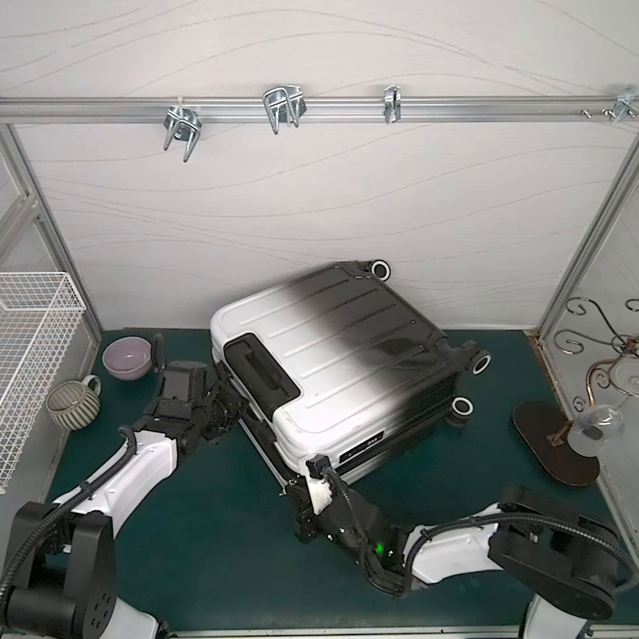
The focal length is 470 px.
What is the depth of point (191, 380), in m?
0.700
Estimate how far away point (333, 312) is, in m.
0.954
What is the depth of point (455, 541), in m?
0.570
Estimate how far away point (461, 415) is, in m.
1.031
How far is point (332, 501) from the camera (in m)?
0.686
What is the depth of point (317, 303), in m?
0.972
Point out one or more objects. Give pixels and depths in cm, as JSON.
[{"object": "purple ceramic bowl", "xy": [125, 358], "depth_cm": 113.3}, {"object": "metal scroll glass stand", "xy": [540, 435], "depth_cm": 102.1}]
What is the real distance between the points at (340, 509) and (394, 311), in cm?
45.4
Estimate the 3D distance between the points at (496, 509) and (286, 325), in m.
0.531
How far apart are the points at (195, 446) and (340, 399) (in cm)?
26.6
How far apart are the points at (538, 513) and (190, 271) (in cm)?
89.9
